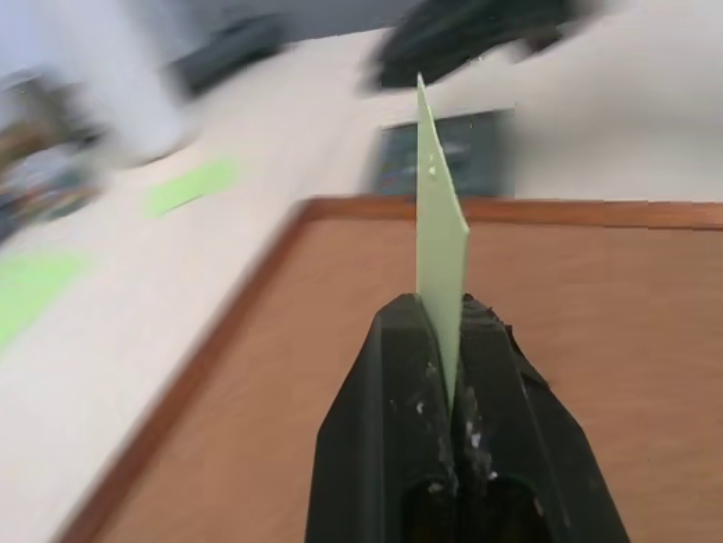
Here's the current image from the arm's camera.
Relative to the camera, the point at [536, 399] sits at a depth of 2.6 inches.
In this image, the depth of the tray near [472, 152] is roughly 13.8 inches.
In the depth comparison of the point at [529, 185] and the point at [213, 395], the closer one is the point at [213, 395].
From where the picture was taken, the point at [321, 438] is about 2.6 inches away.
Straight-line distance, the tray near [472, 152] to the point at [321, 438]: 12.2 inches.
The range from the camera to the point at [233, 531] is 7.8 inches.
Along the camera's viewing axis, the point at [247, 453] is 8.6 inches out.
Between the point at [247, 453] and the point at [529, 185], the distance is 8.1 inches.
